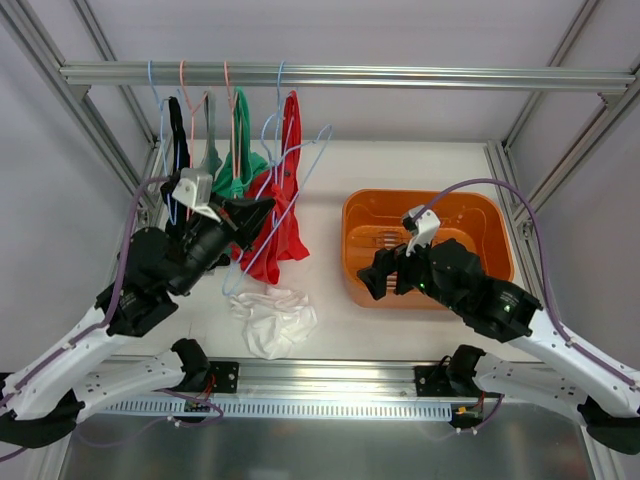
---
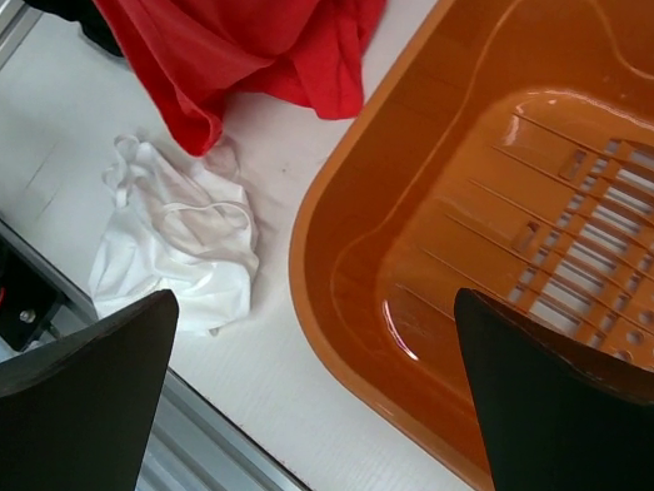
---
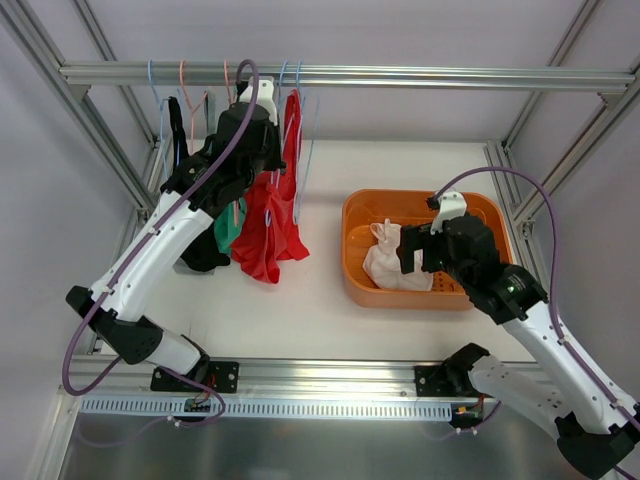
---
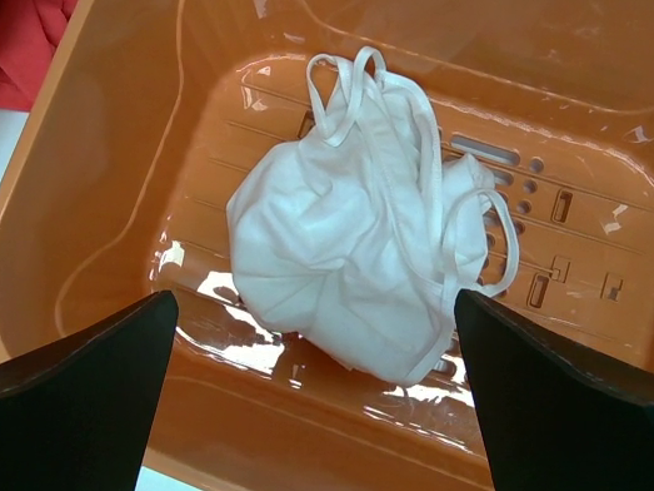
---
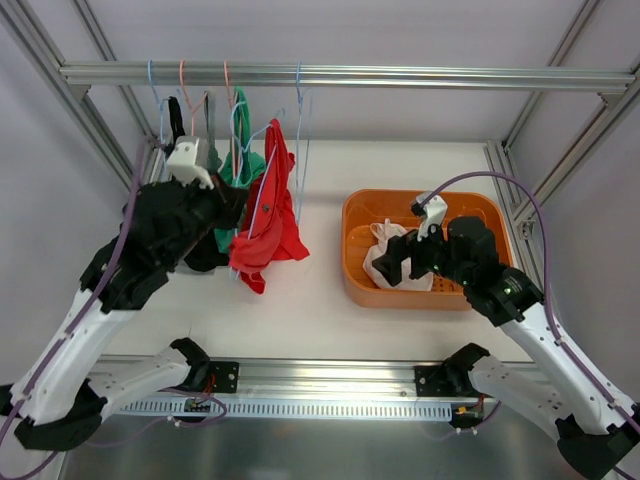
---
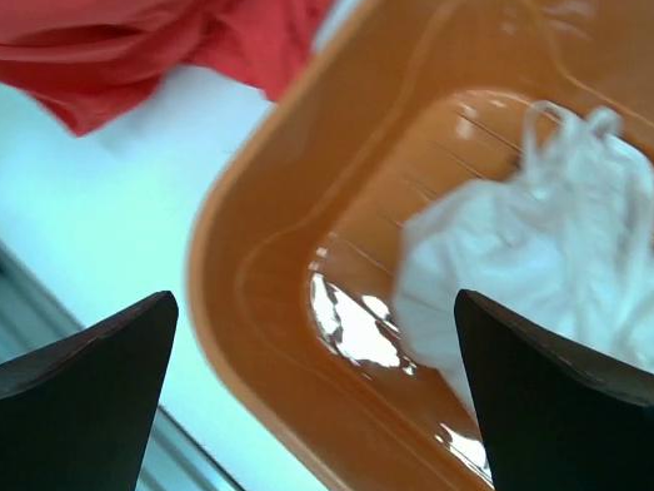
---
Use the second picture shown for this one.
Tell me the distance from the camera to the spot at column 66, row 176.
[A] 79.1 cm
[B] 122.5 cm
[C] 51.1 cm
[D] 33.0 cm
[C]
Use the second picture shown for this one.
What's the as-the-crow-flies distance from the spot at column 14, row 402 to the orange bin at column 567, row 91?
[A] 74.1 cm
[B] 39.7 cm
[B]
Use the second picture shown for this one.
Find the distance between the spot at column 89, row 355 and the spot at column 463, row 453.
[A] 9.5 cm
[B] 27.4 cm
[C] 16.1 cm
[C]
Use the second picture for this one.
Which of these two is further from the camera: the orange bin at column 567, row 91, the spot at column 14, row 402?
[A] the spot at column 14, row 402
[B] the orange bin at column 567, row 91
[B]
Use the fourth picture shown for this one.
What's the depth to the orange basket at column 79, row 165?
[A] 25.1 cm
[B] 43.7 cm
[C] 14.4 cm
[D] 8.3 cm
[A]
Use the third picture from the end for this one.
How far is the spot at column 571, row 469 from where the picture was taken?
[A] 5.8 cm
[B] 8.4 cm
[B]
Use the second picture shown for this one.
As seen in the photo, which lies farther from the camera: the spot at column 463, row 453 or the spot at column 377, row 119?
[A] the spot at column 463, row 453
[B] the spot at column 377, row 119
[B]
